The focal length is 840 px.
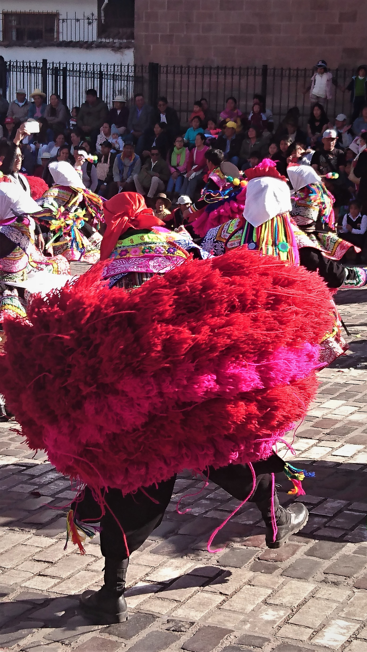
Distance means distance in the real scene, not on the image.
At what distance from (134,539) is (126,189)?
41.3ft

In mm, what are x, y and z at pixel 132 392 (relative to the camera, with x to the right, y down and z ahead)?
(-185, 241, 3035)

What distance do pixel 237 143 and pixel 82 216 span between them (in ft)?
22.3

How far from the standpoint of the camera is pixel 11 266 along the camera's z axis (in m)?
6.43

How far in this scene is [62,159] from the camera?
49.6 ft

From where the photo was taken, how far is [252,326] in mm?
3207

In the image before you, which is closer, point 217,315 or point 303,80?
point 217,315

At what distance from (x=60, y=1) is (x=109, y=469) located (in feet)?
72.6

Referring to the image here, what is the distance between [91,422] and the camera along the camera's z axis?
3062 mm

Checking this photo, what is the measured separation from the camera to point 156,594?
373cm

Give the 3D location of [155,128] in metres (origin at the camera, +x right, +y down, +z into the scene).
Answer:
(-0.56, -3.93, 16.73)

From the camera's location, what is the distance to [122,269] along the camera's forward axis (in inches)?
162

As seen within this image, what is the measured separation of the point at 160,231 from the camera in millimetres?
4312

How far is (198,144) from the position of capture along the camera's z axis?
1566 cm

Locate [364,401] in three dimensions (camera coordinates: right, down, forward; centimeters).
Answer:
(147, 61, 681)

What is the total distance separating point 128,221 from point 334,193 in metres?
10.2

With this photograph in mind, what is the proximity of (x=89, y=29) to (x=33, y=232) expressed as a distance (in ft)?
57.3

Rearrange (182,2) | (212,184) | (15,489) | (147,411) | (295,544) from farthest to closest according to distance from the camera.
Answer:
(182,2) → (212,184) → (15,489) → (295,544) → (147,411)

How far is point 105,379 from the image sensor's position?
3.04 m

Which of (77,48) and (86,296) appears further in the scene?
(77,48)

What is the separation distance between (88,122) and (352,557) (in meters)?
15.4

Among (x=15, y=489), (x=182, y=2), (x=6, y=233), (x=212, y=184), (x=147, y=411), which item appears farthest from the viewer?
(x=182, y=2)
